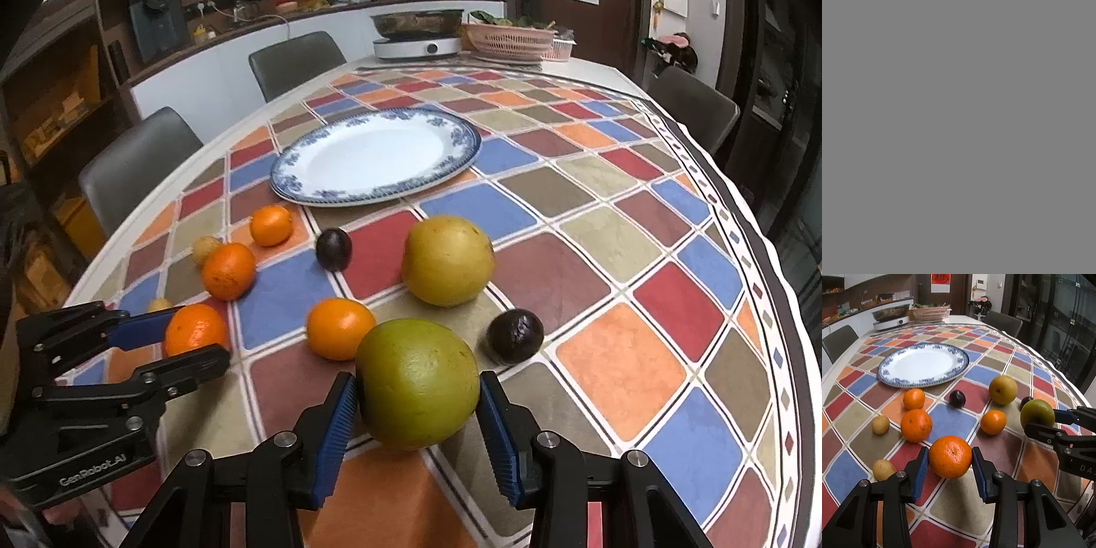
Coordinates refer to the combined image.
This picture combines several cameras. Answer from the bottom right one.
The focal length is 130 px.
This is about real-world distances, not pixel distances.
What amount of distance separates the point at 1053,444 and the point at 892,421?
21.1cm

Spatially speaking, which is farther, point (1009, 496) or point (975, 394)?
point (975, 394)

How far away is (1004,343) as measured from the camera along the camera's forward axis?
0.466 meters

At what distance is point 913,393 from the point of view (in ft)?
0.593

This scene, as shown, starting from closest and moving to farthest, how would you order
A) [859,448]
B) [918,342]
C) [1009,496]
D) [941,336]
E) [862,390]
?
[1009,496] → [859,448] → [862,390] → [918,342] → [941,336]

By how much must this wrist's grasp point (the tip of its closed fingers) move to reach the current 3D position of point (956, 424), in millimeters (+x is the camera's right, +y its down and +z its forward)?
(6, -22, 55)

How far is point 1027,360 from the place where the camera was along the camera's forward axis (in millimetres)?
380

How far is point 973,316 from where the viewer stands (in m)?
1.841

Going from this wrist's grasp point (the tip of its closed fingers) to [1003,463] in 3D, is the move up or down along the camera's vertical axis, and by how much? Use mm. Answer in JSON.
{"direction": "down", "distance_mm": 25}

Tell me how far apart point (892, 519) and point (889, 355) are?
36.5 cm

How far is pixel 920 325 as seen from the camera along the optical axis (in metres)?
0.608

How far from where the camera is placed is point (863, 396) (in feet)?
0.682

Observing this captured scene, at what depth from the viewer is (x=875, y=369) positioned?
27.4 cm

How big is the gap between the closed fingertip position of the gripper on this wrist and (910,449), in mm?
58

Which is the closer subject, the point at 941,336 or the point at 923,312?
the point at 941,336

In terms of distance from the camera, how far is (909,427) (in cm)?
13.8

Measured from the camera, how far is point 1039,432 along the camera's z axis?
125mm

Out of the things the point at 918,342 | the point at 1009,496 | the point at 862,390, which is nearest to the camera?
the point at 1009,496

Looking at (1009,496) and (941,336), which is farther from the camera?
(941,336)

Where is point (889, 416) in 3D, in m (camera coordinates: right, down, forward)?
(-0.107, 0.008, 0.182)

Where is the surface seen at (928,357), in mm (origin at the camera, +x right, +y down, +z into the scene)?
(-76, -141, 310)

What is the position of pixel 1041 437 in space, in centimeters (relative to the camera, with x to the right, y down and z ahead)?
(9.1, 2.8, 11.9)

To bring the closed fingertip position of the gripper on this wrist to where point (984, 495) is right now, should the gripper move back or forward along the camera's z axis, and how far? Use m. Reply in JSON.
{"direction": "back", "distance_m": 0.066}

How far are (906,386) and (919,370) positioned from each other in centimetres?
7.1

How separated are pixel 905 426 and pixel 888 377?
151 millimetres

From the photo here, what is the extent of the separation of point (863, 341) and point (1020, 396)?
76.5 cm

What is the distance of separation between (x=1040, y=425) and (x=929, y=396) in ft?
0.570
